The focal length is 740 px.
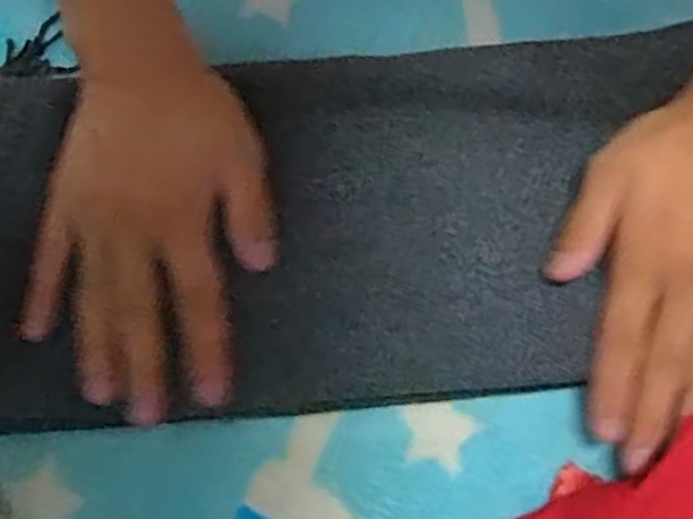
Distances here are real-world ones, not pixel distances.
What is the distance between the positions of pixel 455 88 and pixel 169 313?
0.170 metres

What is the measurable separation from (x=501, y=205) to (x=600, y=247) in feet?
0.165

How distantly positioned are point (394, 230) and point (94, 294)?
13.9 cm

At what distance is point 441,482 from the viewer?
338mm

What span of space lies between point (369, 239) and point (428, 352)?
0.058 m

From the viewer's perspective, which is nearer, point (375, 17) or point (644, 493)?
point (644, 493)

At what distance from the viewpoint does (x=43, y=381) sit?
1.128 ft

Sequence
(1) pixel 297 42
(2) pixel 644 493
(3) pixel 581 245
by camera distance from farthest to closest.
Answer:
(1) pixel 297 42 > (3) pixel 581 245 > (2) pixel 644 493

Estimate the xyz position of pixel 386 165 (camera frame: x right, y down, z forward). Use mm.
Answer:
(20, -45, 349)

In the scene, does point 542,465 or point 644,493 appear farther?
point 542,465

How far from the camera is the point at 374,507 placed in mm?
336

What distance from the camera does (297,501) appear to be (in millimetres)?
339

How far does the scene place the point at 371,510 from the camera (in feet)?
1.102

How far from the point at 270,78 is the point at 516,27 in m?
0.132

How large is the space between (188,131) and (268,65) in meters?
0.063

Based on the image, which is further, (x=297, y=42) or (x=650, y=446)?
(x=297, y=42)

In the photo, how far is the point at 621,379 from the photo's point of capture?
12.67 inches

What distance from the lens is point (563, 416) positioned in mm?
341

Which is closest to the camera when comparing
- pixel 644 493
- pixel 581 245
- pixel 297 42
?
pixel 644 493

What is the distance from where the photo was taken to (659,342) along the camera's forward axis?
1.045ft

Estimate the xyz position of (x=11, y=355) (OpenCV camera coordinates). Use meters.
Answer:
(-0.150, 0.042, 0.346)

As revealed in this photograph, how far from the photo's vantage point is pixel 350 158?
351mm

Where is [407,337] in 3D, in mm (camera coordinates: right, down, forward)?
(28, 35, 333)
